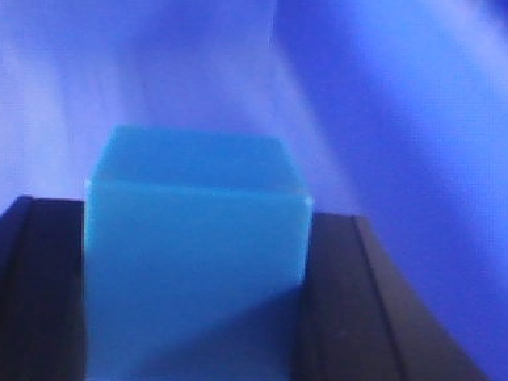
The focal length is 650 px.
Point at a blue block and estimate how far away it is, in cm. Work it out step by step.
Location: (196, 229)
Edges: (86, 251), (303, 268)
Size in the image = √((303 - 86)² + (268 - 251)²) = 218 px
Real size ≈ 3.1 cm
Depth = focal length · real size / size in the image = 650 · 3.1 / 218 = 9.2 cm
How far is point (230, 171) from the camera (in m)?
0.097
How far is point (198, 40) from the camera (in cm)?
52.4
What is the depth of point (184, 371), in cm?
10.2
